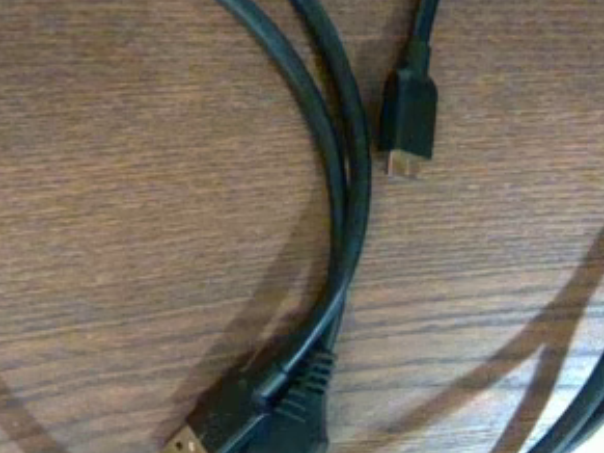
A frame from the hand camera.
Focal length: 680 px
Hey, how wide's the small plug at pixel <409, 107>? Answer in a sentence. Answer: The span of the small plug at pixel <409, 107> from edge to edge is 1.4 cm.
What's the span of the small plug at pixel <409, 107> along its longest direction? Answer in a sentence. Answer: The estimated length of the small plug at pixel <409, 107> is 3.4 cm.
